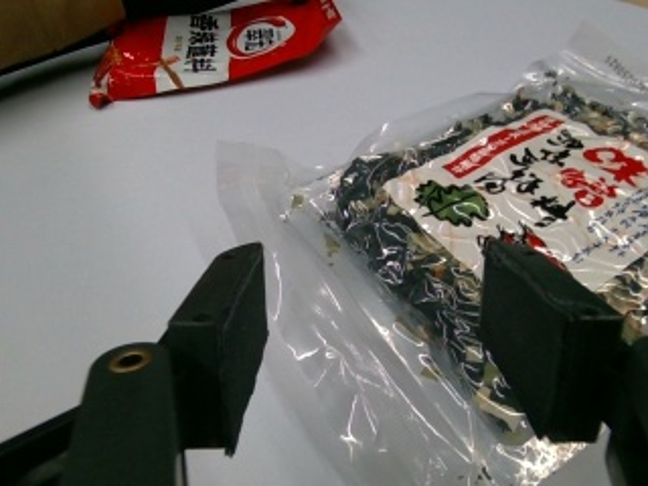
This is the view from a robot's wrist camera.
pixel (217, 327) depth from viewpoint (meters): 0.069
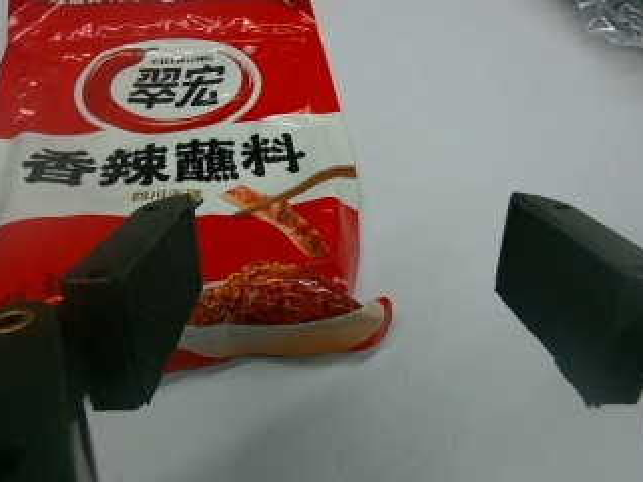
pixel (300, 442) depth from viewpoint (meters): 0.135
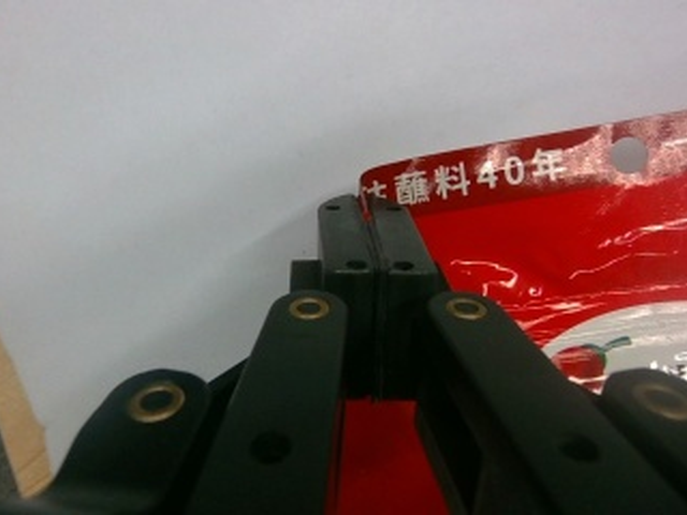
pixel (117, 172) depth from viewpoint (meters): 0.124
